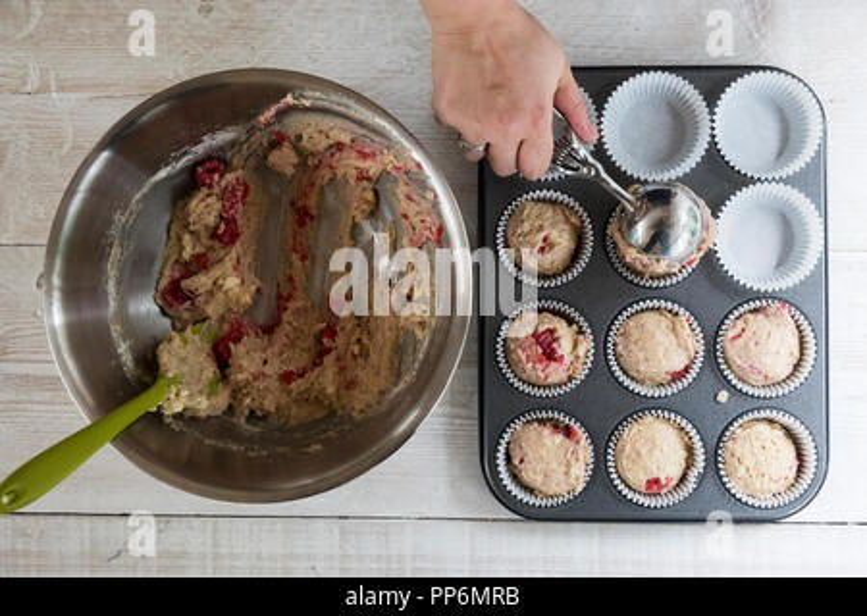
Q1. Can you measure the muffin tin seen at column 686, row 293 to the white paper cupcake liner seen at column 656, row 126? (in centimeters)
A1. 13.1 cm

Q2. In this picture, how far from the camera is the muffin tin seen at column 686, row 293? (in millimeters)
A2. 926 mm

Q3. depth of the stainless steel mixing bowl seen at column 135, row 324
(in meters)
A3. 0.855 m

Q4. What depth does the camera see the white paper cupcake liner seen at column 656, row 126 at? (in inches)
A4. 37.3 in

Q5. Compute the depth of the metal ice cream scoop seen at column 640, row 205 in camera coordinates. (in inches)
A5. 35.1 in

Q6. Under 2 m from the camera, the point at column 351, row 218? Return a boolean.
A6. True

